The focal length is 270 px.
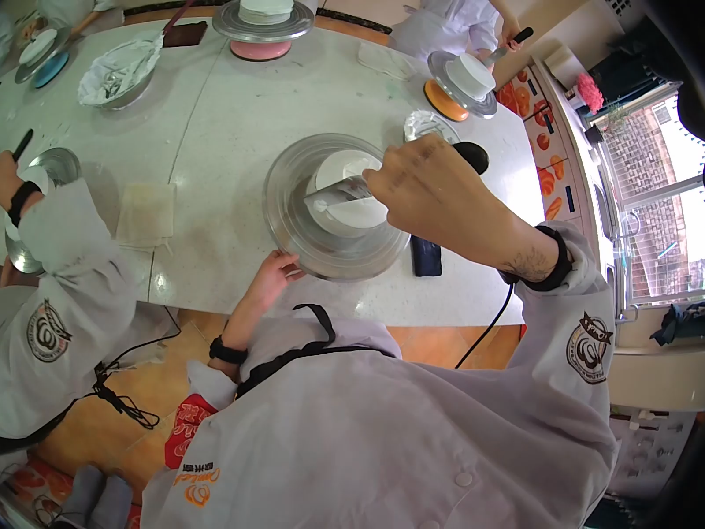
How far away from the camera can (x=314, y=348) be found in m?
0.400

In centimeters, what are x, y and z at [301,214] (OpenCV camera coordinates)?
(-9.0, -8.8, 47.0)

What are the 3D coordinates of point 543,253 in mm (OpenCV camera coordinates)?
(165, -8, 191)

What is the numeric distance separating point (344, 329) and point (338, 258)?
13.2 cm

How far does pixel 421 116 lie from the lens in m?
0.690

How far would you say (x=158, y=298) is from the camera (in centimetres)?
47.2

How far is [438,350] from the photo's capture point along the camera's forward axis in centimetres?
159.2

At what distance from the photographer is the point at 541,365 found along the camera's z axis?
180 millimetres

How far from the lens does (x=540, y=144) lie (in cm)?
183.2

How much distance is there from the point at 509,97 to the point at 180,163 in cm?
302.2

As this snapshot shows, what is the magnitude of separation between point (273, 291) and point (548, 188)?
235.6cm

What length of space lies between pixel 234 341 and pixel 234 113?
579 mm

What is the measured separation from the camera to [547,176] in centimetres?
179.0

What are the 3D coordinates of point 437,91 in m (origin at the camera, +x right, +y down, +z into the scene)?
(0.331, -0.630, 0.819)

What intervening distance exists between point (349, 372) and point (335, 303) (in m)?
0.334

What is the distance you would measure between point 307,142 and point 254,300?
0.314 m

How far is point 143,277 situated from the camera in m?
0.457

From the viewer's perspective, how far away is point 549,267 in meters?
0.202
